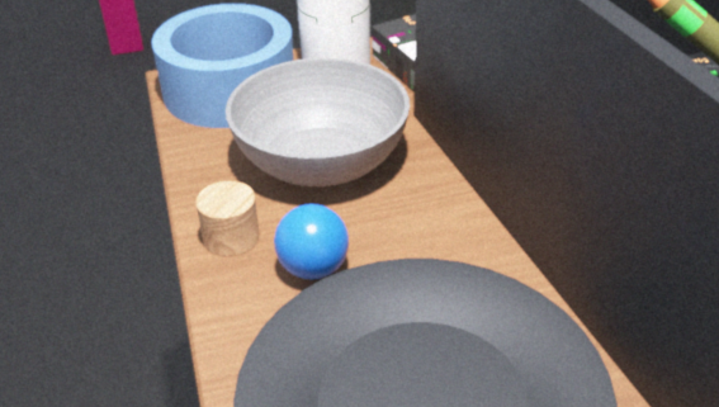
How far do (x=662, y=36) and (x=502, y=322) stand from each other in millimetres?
322

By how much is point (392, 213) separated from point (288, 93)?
0.128 m

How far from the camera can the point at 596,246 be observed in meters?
0.419

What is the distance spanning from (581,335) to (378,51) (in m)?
0.323

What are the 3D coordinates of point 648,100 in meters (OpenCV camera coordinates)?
(0.122, -0.043, 0.350)

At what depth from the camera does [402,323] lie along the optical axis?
451 mm

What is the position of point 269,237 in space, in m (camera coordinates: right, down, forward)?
(-0.055, 0.021, 0.513)

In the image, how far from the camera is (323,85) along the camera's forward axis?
59.6 cm

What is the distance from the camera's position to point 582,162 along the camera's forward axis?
0.412m

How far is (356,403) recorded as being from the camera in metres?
0.411

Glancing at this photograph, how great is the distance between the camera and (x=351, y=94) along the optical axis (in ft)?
1.947

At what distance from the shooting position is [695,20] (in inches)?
18.57

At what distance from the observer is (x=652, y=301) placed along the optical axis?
38.5cm

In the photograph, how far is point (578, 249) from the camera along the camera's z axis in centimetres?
43.6

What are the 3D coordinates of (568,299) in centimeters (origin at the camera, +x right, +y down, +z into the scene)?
(11.6, 5.4, 46.1)
